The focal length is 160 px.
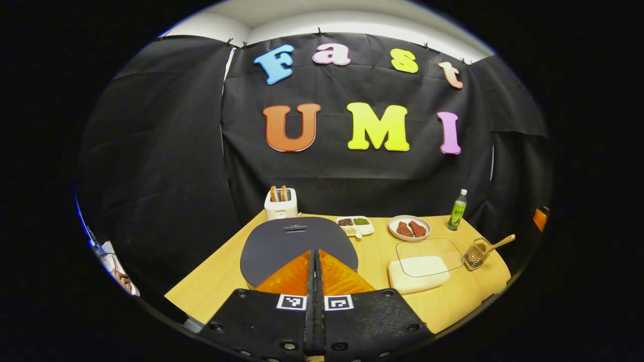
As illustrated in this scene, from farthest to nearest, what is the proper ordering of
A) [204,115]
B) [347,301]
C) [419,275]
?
[204,115] > [419,275] > [347,301]

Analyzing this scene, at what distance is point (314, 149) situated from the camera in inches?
32.30

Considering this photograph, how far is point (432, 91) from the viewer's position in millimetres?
638

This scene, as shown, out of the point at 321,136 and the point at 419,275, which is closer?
the point at 419,275

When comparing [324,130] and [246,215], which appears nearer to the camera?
[324,130]

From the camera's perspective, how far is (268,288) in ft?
0.247

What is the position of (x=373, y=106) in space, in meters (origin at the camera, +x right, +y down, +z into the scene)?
(0.278, -0.469, 0.747)

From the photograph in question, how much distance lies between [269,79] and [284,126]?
37.1 cm

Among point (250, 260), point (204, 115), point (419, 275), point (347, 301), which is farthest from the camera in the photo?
point (204, 115)

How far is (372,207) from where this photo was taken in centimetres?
88.3

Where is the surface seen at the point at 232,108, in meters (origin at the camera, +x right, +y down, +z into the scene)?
(-0.539, -0.506, 0.755)

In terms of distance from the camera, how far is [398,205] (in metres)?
0.866

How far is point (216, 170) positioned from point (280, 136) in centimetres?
43.4

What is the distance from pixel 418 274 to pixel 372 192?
0.596 m

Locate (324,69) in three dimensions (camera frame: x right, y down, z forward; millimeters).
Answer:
(17, -730, 691)

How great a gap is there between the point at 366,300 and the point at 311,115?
866 mm

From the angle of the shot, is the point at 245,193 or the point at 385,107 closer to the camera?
the point at 385,107

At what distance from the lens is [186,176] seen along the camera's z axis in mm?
619

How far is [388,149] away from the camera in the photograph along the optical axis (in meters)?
0.795

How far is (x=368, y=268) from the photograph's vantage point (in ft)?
1.325

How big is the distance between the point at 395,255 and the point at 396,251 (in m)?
0.028

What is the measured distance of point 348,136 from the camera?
0.799 metres

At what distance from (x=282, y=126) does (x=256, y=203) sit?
1.739 feet
